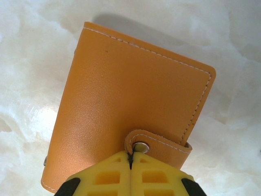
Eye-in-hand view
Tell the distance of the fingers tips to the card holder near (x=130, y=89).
About 1.7 in.
